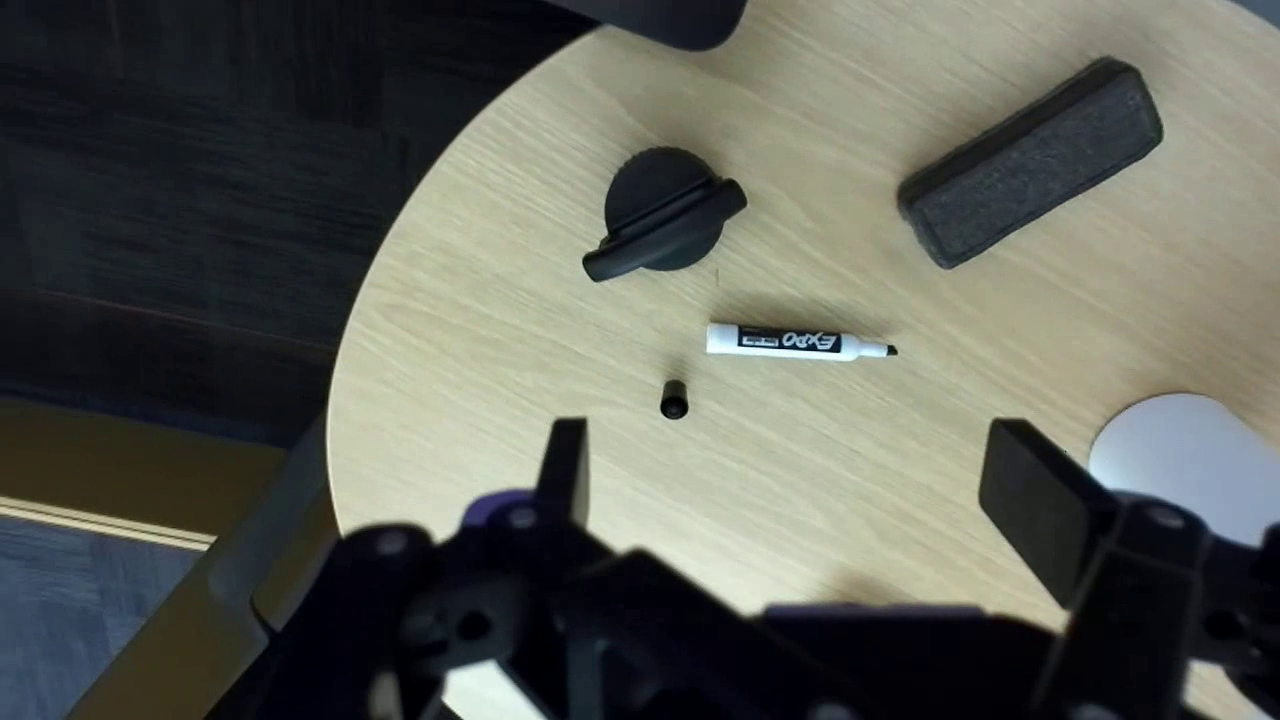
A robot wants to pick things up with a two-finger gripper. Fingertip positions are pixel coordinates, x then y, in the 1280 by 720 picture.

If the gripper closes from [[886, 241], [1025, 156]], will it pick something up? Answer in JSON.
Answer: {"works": false, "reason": "finger_hits_object"}

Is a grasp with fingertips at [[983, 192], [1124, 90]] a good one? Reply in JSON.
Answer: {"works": false, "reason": "too_narrow"}

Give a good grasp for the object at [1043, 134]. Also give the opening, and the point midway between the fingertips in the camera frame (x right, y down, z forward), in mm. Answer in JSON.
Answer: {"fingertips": [[980, 103], [1040, 226]], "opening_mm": 82, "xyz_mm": [202, -108, 406]}

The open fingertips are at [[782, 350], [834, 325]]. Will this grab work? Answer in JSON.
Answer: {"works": false, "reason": "too_narrow"}

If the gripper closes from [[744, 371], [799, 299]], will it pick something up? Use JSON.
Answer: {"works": true}

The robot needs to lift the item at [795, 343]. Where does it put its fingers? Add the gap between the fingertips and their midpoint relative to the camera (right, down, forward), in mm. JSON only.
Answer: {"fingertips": [[796, 363], [805, 311]], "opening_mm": 37, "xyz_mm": [98, -15, 464]}

